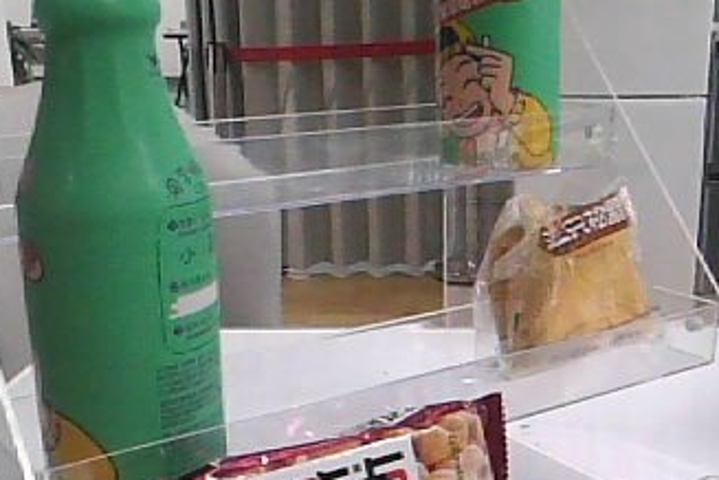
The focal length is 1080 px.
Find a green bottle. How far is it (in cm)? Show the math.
Position in the image: (113, 194)
Endpoints: (18, 217), (211, 203)
Apparent span = √((211 − 18)² + (217 − 203)²) = 194 px
Physical span ≈ 6.3 cm
Depth = focal length × physical span / apparent span = 1080 × 6.3 / 194 = 35.1 cm
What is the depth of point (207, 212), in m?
0.379
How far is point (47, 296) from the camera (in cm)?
36.4
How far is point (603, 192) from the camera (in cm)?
52.2
